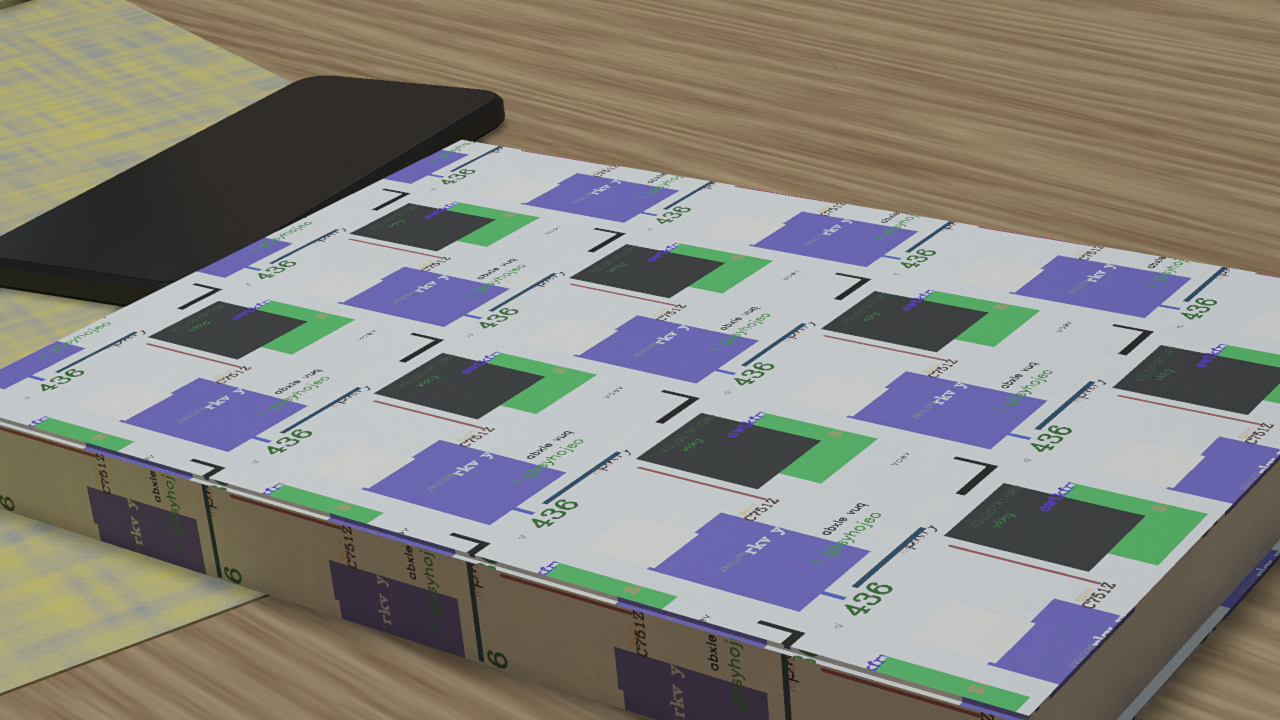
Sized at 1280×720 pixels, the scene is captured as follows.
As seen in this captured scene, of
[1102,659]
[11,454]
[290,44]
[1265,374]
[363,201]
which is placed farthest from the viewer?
[290,44]

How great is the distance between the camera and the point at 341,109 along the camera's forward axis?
27.34 inches

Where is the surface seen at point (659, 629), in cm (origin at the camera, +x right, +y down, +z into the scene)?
(0.3, 4.4, 39.7)

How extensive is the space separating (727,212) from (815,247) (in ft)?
0.103

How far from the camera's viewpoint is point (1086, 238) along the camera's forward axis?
0.583 metres

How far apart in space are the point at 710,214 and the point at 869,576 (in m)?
0.172

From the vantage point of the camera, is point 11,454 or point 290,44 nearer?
point 11,454

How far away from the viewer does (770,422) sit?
456mm

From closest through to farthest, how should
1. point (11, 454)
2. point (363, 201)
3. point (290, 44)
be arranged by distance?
1. point (11, 454)
2. point (363, 201)
3. point (290, 44)

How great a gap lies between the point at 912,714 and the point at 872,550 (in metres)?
0.043

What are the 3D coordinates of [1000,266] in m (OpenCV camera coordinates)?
(0.076, -0.020, 0.515)

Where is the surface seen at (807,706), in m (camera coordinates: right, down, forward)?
(0.026, 0.055, 0.384)

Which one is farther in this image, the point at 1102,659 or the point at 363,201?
the point at 363,201

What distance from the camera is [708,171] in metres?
0.648

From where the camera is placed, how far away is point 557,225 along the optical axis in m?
0.559

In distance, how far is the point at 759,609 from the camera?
0.394 meters

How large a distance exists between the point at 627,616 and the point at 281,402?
11.3 cm

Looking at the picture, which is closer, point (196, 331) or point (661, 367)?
point (661, 367)

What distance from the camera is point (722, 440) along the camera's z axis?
451mm

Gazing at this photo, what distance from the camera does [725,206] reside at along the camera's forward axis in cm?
56.1

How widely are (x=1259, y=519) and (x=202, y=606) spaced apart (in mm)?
194

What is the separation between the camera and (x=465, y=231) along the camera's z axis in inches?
22.07
